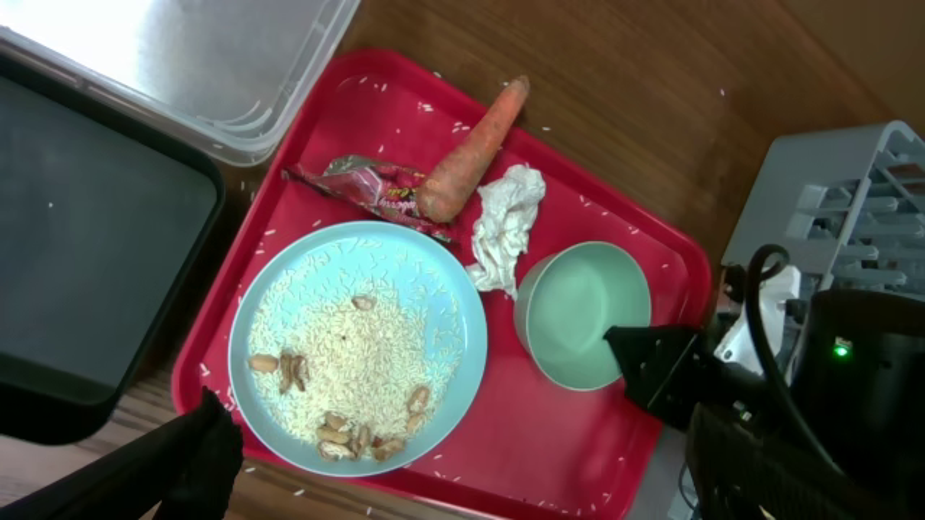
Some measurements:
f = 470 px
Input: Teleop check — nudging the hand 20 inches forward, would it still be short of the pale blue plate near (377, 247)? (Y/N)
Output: N.
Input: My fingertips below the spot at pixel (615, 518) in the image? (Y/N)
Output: N.
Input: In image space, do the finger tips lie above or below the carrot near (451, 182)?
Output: Below.
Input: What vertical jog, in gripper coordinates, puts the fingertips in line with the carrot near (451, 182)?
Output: Down: 1.0 inches.
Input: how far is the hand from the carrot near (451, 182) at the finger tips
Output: 10.2 inches.
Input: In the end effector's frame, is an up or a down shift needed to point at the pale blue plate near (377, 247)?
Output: Down.
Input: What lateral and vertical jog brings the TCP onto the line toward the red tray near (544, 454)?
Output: Right: 2.8 inches, down: 10.4 inches.
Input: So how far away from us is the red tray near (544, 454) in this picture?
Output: 16.3 inches.
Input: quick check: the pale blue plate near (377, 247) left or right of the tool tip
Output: Left.
